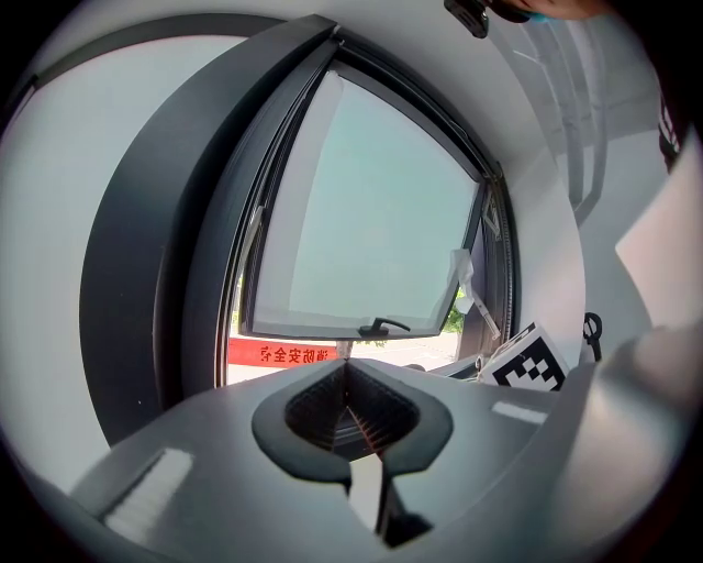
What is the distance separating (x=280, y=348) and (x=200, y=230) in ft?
13.770

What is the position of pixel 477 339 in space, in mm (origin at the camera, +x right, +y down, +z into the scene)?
(561, 262, 596)

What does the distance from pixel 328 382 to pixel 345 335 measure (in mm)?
442

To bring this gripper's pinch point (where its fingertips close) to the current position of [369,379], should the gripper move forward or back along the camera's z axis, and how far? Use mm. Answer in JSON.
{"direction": "back", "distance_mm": 29}

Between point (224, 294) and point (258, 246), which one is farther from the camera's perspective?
point (258, 246)

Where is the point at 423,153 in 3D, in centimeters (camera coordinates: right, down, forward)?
(26.5, -44.8, 47.7)

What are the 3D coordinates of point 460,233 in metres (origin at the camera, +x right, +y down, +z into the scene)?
(0.506, -0.207, 0.654)

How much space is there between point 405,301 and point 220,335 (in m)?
0.600

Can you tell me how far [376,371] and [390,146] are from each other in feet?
1.915

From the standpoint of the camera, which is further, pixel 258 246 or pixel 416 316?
pixel 416 316

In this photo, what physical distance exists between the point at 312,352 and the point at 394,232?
418.6cm

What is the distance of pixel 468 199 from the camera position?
24.71 inches

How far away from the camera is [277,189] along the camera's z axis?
0.322 metres

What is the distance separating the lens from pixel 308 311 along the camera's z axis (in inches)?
18.25

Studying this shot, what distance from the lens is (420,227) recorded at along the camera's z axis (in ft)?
1.801

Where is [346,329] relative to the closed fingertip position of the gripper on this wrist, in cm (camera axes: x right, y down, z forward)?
(-1.5, 10.9, 41.5)

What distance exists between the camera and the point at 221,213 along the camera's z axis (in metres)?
0.108

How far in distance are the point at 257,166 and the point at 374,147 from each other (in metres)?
0.428

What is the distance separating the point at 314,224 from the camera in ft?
1.330

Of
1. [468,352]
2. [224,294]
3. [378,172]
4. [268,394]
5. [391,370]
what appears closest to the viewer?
[268,394]

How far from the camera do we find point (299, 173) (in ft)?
1.154

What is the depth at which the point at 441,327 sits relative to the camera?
0.713 metres

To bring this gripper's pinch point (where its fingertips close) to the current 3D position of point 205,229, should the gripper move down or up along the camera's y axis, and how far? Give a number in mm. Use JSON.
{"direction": "up", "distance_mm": 92}

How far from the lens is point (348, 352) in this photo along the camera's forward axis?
3830mm

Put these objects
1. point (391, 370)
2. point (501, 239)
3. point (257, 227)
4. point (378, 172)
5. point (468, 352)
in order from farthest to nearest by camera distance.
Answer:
point (468, 352), point (501, 239), point (378, 172), point (257, 227), point (391, 370)

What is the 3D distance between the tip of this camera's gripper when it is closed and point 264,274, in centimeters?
35.9

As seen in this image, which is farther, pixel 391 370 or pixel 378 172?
pixel 378 172
